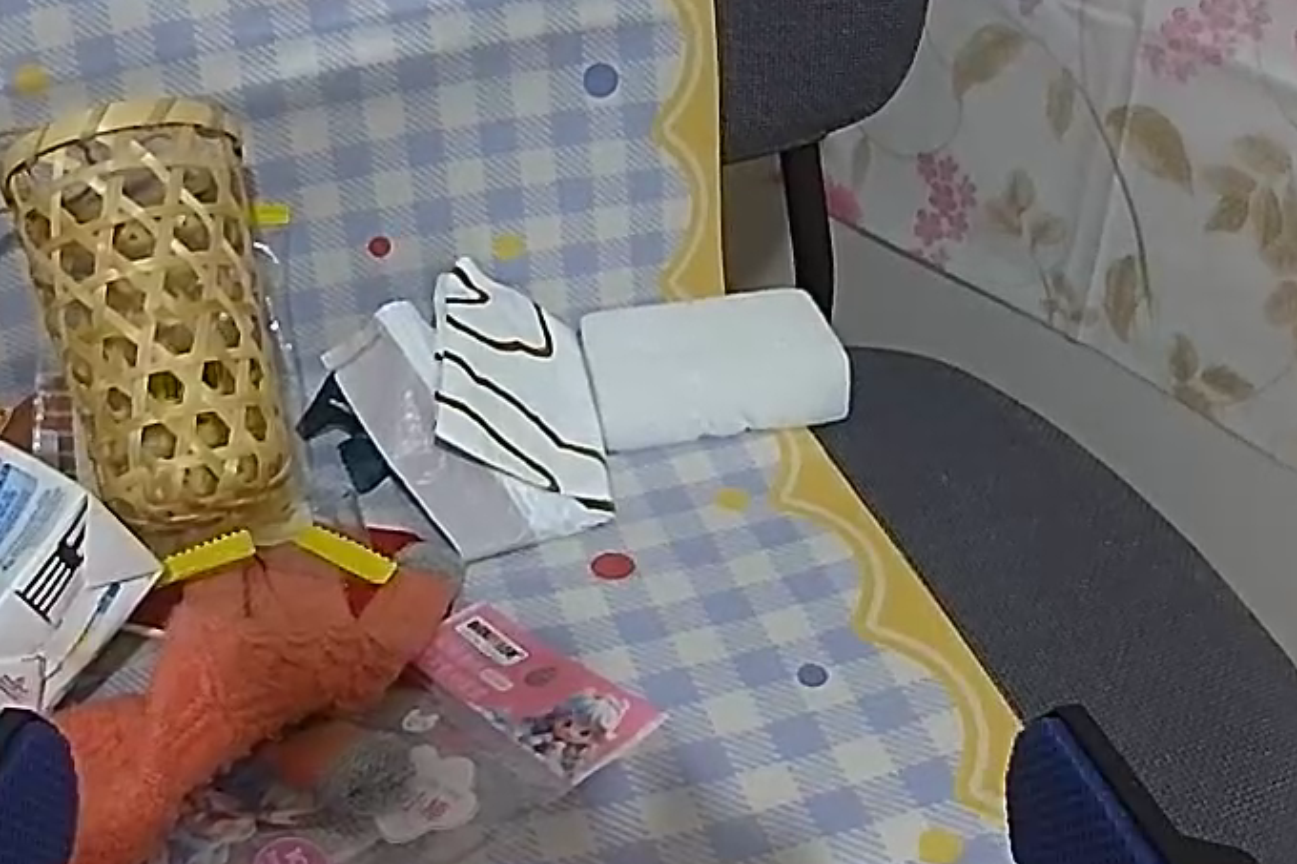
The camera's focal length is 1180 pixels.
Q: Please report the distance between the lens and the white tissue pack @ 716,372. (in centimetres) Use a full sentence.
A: The distance between the lens and the white tissue pack @ 716,372 is 46.7 cm.
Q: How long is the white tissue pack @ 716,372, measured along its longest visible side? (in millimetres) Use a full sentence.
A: Taking its longest dimension, the white tissue pack @ 716,372 measures about 102 mm.
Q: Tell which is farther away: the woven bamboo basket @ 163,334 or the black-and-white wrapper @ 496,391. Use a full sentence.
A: Of the two, the woven bamboo basket @ 163,334 and the black-and-white wrapper @ 496,391, the farther is the black-and-white wrapper.
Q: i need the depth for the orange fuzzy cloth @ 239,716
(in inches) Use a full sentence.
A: From where the picture was taken, the orange fuzzy cloth @ 239,716 is about 11.5 in away.
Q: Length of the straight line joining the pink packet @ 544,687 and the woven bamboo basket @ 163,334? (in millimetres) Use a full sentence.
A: The estimated distance from the woven bamboo basket @ 163,334 to the pink packet @ 544,687 is 164 mm.
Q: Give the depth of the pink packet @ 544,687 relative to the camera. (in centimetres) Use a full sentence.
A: The camera sees the pink packet @ 544,687 at a depth of 34.0 cm.
